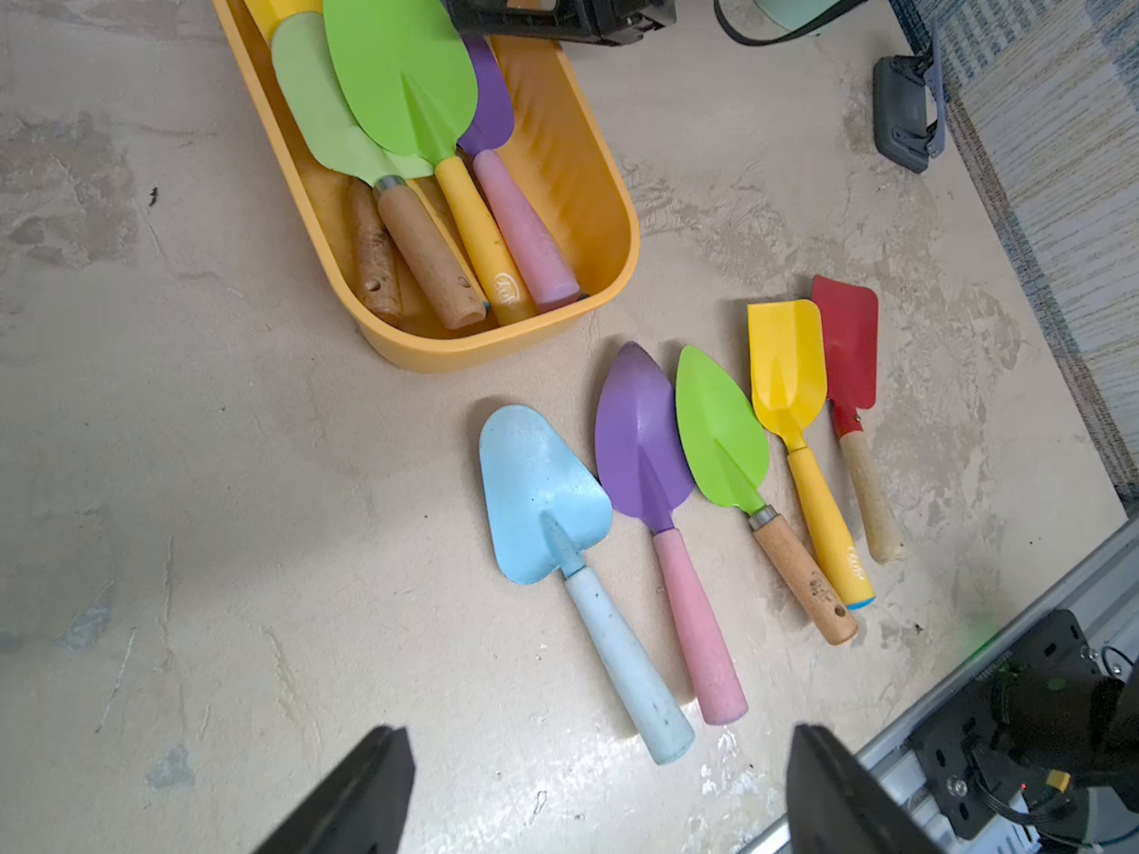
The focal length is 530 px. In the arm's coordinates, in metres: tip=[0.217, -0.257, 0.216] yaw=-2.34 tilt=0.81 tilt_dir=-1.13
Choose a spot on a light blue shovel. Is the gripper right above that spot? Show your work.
Light blue shovel: at (546, 499)
Going straight down, the gripper lands at: (468, 661)
Offset right in the image ≈ 0.036 m
Offset up in the image ≈ 0.081 m
Image right, in the arm's axes = (cos(yaw), sin(yaw)) = (cos(-2.34), sin(-2.34)) = (-0.696, -0.718)
Image up, in the arm's axes = (-sin(yaw), cos(yaw)) = (0.718, -0.696)
Move = offset right * image right + offset up * image up = 0.036 * (-0.696, -0.718) + 0.081 * (0.718, -0.696) = (0.033, -0.082) m
Goal = tip + move = (0.217, -0.257) + (0.033, -0.082) = (0.250, -0.339) m
Length of the move = sqrt(0.033^2 + (-0.082)^2) = 0.088 m
Lined up (within 0.02 m)? 0.088 >= 0.02, so no
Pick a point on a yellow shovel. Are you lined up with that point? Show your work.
Yellow shovel: at (786, 346)
Going straight down, the gripper lands at: (468, 661)
Offset right in the image ≈ 0.205 m
Offset up in the image ≈ 0.194 m
Image right, in the arm's axes = (cos(yaw), sin(yaw)) = (cos(-2.34), sin(-2.34)) = (-0.696, -0.718)
Image up, in the arm's axes = (-sin(yaw), cos(yaw)) = (0.718, -0.696)
Move = offset right * image right + offset up * image up = 0.205 * (-0.696, -0.718) + 0.194 * (0.718, -0.696) = (-0.003, -0.282) m
Goal = tip + move = (0.217, -0.257) + (-0.003, -0.282) = (0.214, -0.539) m
Length of the move = sqrt((-0.003)^2 + (-0.282)^2) = 0.282 m
Lined up (within 0.02 m)? 0.282 >= 0.02, so no
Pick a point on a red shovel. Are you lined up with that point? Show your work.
Red shovel: at (848, 304)
Going straight down, the gripper lands at: (468, 661)
Offset right in the image ≈ 0.268 m
Offset up in the image ≈ 0.238 m
Image right, in the arm's axes = (cos(yaw), sin(yaw)) = (cos(-2.34), sin(-2.34)) = (-0.696, -0.718)
Image up, in the arm's axes = (-sin(yaw), cos(yaw)) = (0.718, -0.696)
Move = offset right * image right + offset up * image up = 0.268 * (-0.696, -0.718) + 0.238 * (0.718, -0.696) = (-0.016, -0.358) m
Goal = tip + move = (0.217, -0.257) + (-0.016, -0.358) = (0.201, -0.615) m
Length of the move = sqrt((-0.016)^2 + (-0.358)^2) = 0.358 m
Lined up (within 0.02 m)? 0.358 >= 0.02, so no
